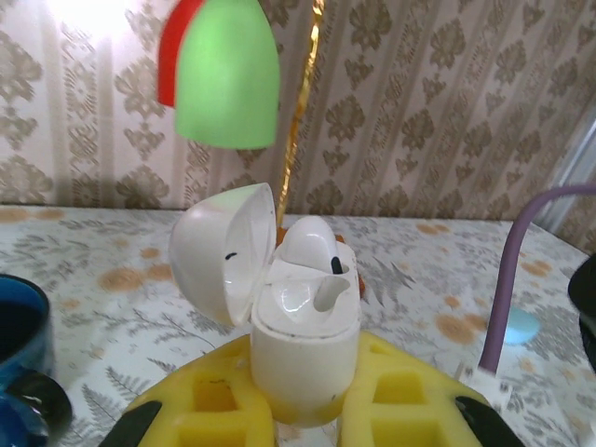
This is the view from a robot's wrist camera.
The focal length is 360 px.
**Calculate the distance from the charging case at pixel (303, 340) to the spot at (538, 32).**
75.2 cm

**which is deeper the spot at (362, 78) or the charging case at pixel (303, 340)**
The spot at (362, 78)

**Can you tell how far the spot at (399, 204) is from the camera?**
68.1 cm

**Please determine how far apart the spot at (362, 78) and the spot at (82, 233) are.**
43.0 cm

**Which one is more distant from the lens: the spot at (183, 78) or the spot at (82, 233)?**
The spot at (82, 233)

**What distance is the spot at (538, 32) from the camera at?**
60.0 cm

**Give me the range from the camera to the spot at (489, 304).**
47.5 cm

**How far away does the spot at (126, 39) sit from the point where this was shot?**
41.5 cm

